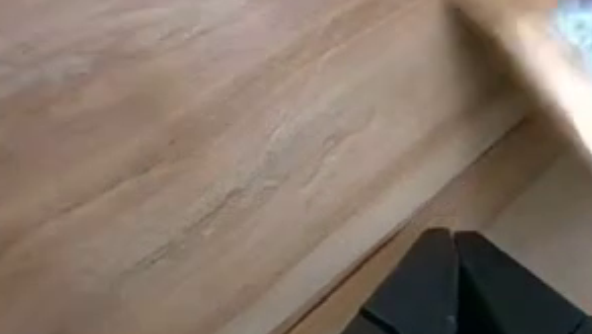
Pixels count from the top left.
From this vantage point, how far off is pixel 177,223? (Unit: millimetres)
88
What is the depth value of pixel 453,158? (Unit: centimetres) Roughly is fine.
11
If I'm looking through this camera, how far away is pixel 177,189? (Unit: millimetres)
88
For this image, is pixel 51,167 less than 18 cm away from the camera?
Yes
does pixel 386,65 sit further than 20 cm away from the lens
No
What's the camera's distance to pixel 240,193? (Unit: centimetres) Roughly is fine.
9
